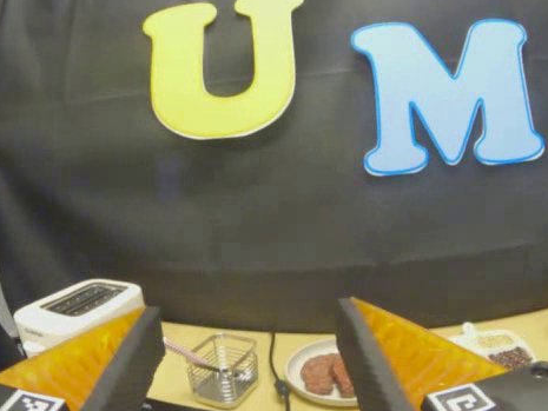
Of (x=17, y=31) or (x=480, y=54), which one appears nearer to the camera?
(x=480, y=54)

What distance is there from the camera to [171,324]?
79.5 centimetres

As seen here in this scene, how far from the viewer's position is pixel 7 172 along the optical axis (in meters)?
0.81

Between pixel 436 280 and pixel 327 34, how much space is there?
59.1 cm

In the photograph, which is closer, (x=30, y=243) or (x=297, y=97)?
(x=297, y=97)

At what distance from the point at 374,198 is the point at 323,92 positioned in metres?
0.25

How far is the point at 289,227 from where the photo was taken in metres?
0.73

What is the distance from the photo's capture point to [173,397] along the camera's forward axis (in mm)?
525

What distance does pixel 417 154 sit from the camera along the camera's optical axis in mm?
666

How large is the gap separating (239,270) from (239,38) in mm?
538

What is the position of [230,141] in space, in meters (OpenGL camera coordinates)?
(-0.085, 0.140, -0.720)

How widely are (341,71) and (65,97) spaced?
633 mm

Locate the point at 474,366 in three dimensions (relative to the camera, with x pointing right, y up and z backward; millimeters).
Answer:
(62, -60, -96)

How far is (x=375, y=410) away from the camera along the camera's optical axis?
0.09m

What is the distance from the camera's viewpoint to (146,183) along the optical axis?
2.488 feet

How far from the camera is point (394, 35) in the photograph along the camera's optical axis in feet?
2.09

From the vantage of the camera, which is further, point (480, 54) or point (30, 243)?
point (30, 243)
